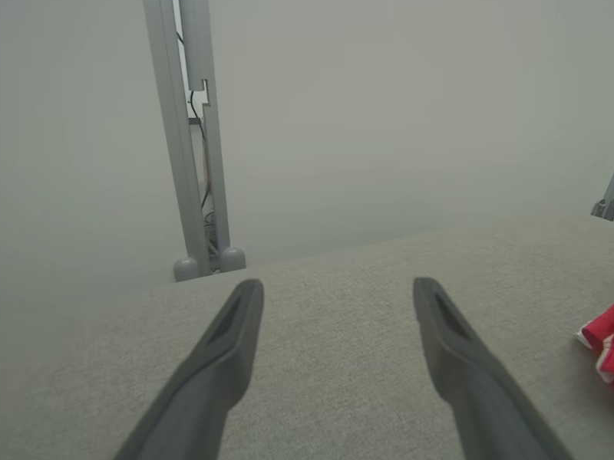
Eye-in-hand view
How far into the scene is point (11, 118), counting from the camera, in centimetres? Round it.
48 centimetres.
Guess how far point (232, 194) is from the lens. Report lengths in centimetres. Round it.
63 centimetres.
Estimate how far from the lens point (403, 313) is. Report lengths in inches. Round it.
11 inches.
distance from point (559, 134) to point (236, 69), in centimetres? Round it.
70 centimetres.
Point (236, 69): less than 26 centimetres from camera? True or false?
False.
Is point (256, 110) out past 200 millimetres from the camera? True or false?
True.
